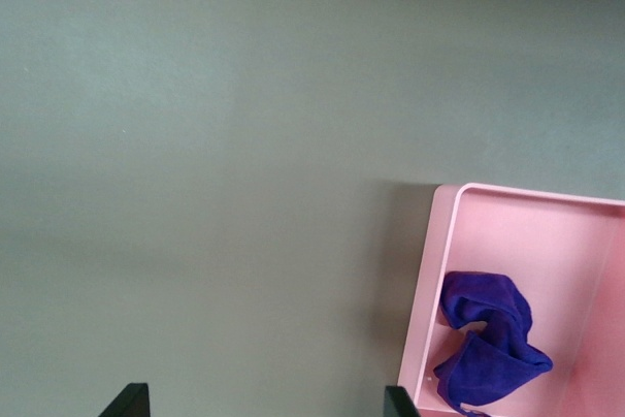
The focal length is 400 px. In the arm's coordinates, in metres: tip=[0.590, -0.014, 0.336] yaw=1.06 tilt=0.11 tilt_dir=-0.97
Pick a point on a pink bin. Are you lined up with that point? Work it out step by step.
Pink bin: pixel (419, 310)
Spot straight below the gripper: (298, 239)
Error right in the picture ≈ 0.143 m
Error up in the picture ≈ -0.080 m
Picture right, in the arm's axes = (cos(yaw), sin(yaw)) = (cos(1.06), sin(1.06)) = (0.489, 0.872)
Picture up, in the arm's axes = (-sin(yaw), cos(yaw)) = (-0.872, 0.489)
Move = error right × picture right + error up × picture up = 0.143 × (0.489, 0.872) + (-0.080) × (-0.872, 0.489) = (0.140, 0.086) m
New position = tip + move = (0.590, -0.014) + (0.140, 0.086) = (0.730, 0.072) m
Distance to move = √(0.140² + 0.086²) = 0.164 m
Lined up (within 0.02 m)? 0.164 ≥ 0.02, so no
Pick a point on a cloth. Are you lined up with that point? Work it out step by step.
Cloth: pixel (486, 346)
Spot straight below the gripper: (298, 239)
Error right in the picture ≈ 0.220 m
Error up in the picture ≈ -0.120 m
Picture right, in the arm's axes = (cos(yaw), sin(yaw)) = (cos(1.06), sin(1.06)) = (0.489, 0.872)
Picture up, in the arm's axes = (-sin(yaw), cos(yaw)) = (-0.872, 0.489)
Move = error right × picture right + error up × picture up = 0.220 × (0.489, 0.872) + (-0.120) × (-0.872, 0.489) = (0.212, 0.133) m
New position = tip + move = (0.590, -0.014) + (0.212, 0.133) = (0.802, 0.119) m
Distance to move = √(0.212² + 0.133²) = 0.250 m
Lined up (within 0.02 m)? 0.250 ≥ 0.02, so no
